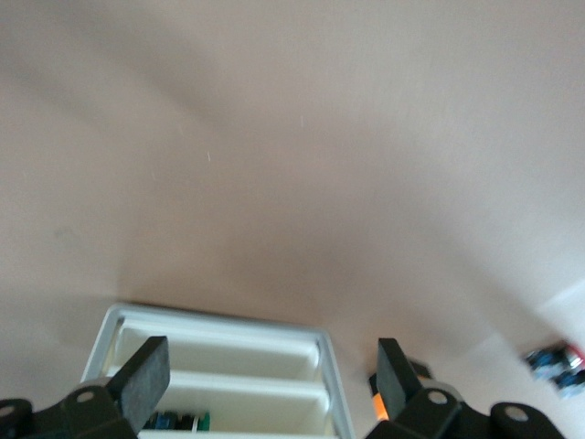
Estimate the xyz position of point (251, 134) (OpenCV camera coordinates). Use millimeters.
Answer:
(-41, -84, 335)

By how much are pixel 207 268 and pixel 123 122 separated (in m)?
0.185

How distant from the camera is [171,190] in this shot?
0.360 meters

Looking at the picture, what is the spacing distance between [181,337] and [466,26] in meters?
0.452

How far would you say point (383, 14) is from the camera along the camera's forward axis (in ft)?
0.948

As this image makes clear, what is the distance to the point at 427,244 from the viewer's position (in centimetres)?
43.1

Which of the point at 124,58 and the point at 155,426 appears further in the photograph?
the point at 155,426

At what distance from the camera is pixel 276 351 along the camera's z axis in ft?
1.587

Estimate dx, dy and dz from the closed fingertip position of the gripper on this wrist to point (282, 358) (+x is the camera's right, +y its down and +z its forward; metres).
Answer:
(-0.007, 0.127, 0.330)

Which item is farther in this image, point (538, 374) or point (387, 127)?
point (538, 374)

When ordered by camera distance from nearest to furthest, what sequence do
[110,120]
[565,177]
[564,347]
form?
[110,120] → [565,177] → [564,347]

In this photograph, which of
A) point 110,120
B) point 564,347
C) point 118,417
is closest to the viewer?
point 118,417

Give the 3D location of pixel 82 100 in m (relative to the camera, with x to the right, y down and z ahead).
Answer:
(-0.184, -0.107, 0.304)

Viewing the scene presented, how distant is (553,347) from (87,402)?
705 millimetres

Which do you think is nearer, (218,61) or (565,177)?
(218,61)

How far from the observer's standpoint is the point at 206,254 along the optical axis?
1.343ft

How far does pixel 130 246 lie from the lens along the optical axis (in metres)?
0.393

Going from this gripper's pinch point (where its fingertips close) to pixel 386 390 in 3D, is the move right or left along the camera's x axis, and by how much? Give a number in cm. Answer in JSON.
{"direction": "right", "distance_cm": 4.6}

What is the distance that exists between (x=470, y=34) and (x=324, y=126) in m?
0.146

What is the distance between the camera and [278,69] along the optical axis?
305mm

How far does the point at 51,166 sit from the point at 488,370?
697 millimetres

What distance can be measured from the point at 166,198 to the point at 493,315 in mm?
480

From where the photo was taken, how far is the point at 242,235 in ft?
1.309

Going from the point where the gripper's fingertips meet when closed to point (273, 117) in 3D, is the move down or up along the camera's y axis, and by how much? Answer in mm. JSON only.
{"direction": "up", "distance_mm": 160}

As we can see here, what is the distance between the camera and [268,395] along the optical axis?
0.417 m

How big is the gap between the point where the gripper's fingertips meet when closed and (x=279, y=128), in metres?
0.228

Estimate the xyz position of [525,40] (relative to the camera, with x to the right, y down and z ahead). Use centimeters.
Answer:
(20.3, -16.1, 31.0)
